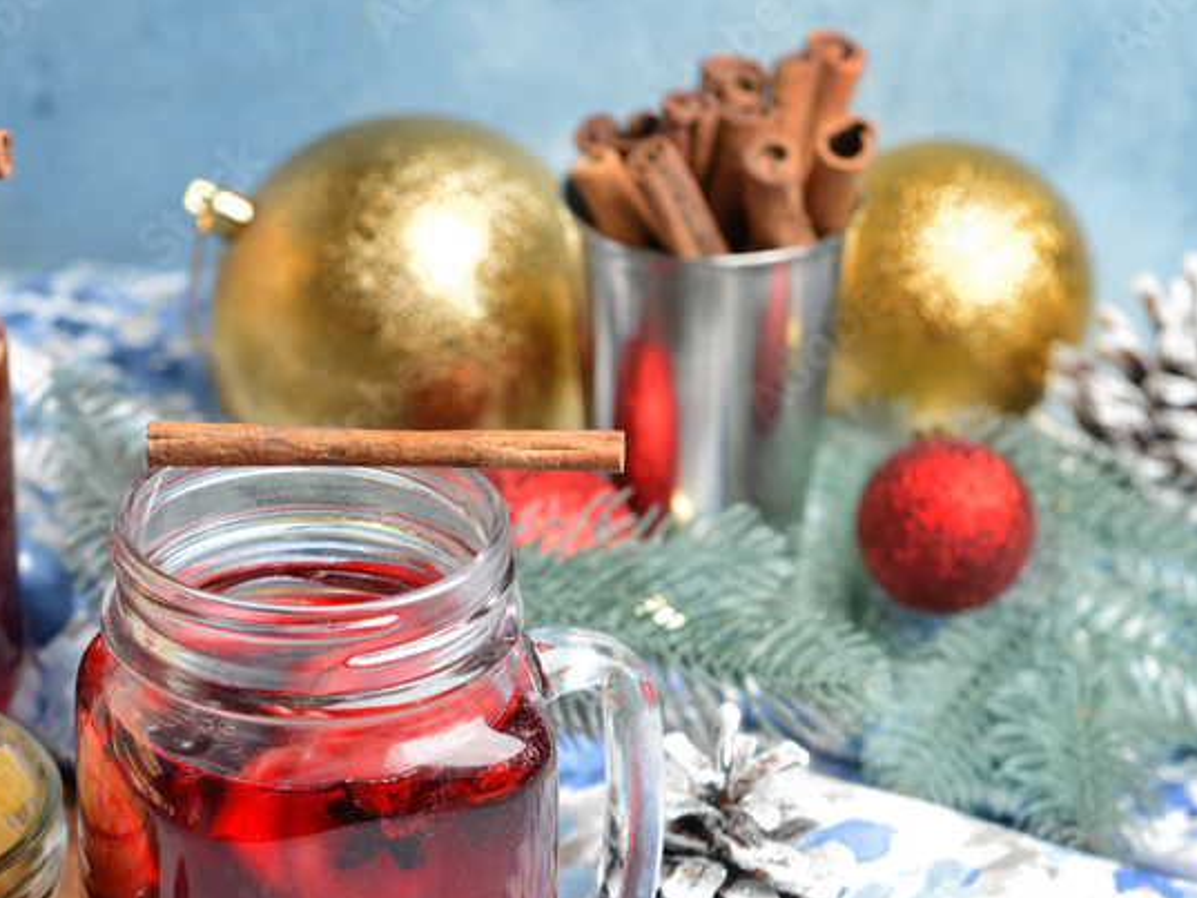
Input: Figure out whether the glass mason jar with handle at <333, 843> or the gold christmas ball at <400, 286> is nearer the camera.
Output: That would be the glass mason jar with handle.
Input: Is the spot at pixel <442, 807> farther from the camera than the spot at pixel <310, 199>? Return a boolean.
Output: false
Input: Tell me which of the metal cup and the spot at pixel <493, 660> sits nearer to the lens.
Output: It's the spot at pixel <493, 660>.
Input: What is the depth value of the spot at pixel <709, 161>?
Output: 71.1 centimetres.
